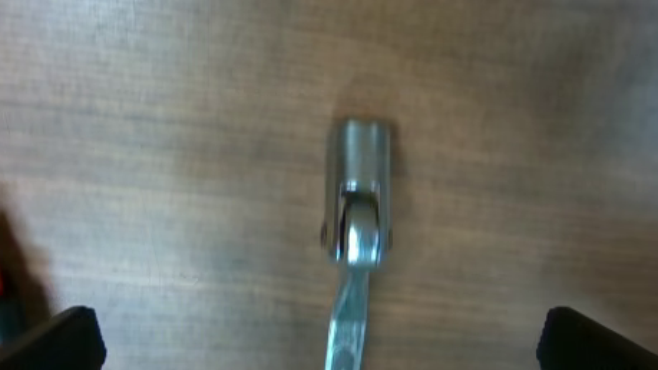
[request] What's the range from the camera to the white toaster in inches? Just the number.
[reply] not in this picture
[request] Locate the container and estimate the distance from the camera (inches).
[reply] container not found
